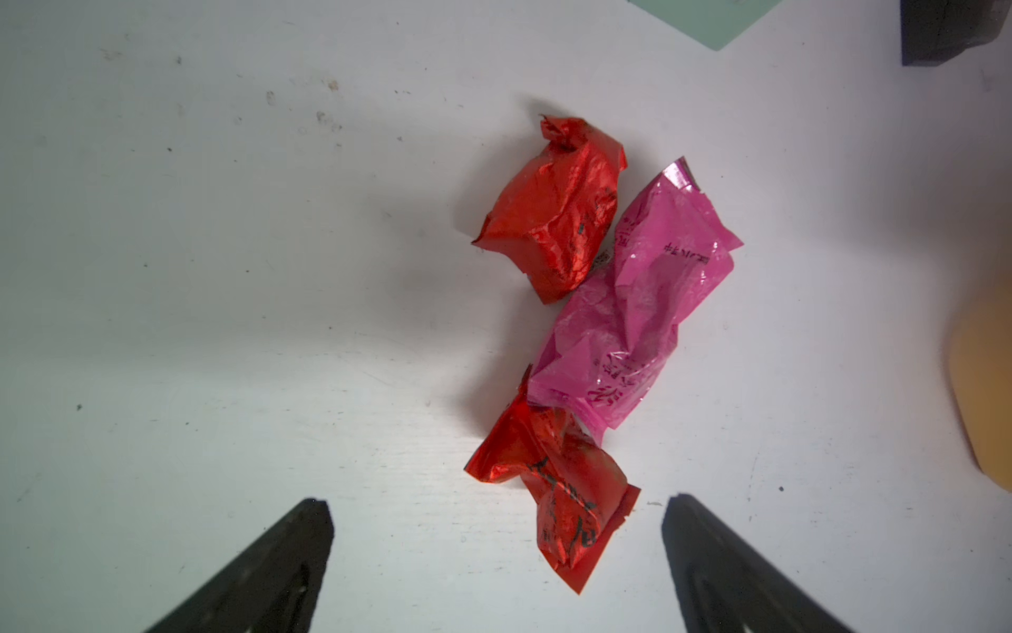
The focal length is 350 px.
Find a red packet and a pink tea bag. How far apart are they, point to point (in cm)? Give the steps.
Red packet: pixel (550, 218), depth ≈ 15.4 cm
Pink tea bag: pixel (613, 339), depth ≈ 15.6 cm
Gap across the image ≈ 5.7 cm
Depth gap = 15.6 − 15.4 = 0.2 cm
Straight-line distance = √(gap across the image² + depth gap²) = √(5.7² + 0.2²) = 5.7 cm
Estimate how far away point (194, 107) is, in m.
0.153
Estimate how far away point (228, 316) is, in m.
0.160
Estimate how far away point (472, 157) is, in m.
0.177
